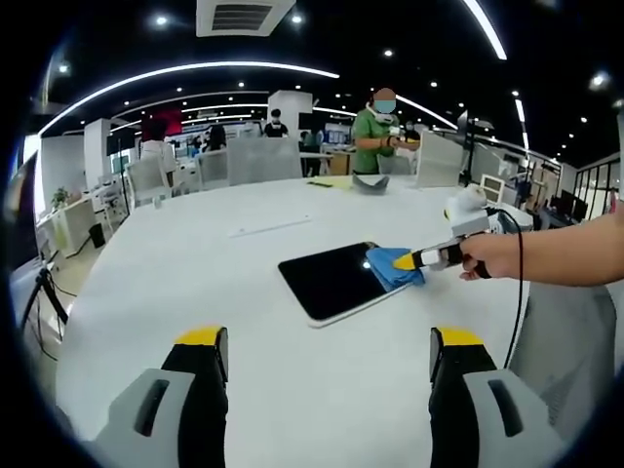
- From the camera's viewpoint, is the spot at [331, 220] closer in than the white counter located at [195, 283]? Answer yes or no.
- no
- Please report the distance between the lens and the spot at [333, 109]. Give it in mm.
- The spot at [333, 109] sits about 5440 millimeters away.
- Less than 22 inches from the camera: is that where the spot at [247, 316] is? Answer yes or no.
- yes
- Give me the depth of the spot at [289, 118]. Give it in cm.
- That's 515.0 centimeters.
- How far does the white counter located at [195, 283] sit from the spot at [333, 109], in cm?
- Around 652.7 centimeters, point to point.
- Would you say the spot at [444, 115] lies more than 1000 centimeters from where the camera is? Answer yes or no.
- no
